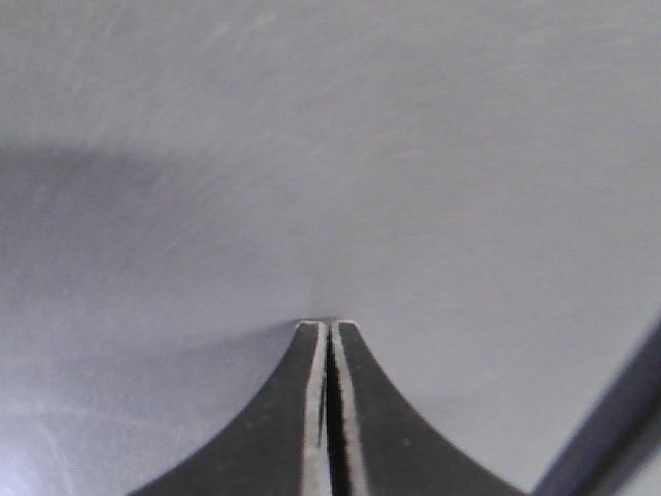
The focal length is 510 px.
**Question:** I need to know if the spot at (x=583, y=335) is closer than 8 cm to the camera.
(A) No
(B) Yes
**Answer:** A

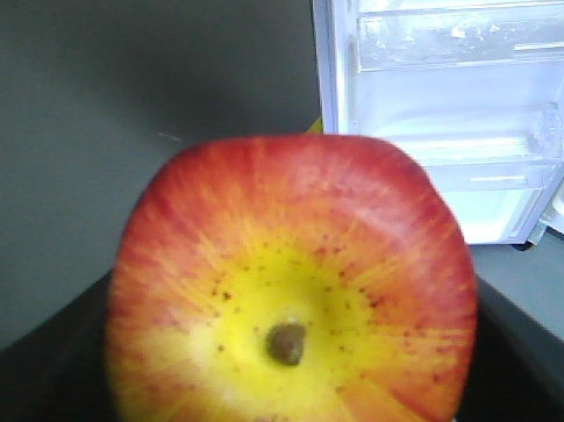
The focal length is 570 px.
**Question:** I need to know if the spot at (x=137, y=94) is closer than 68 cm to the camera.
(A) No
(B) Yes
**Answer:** A

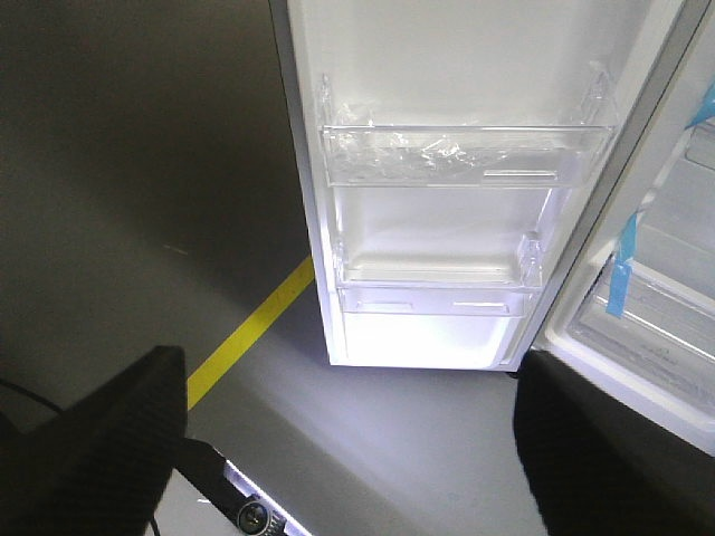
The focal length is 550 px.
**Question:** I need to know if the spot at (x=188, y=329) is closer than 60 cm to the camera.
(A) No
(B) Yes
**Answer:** A

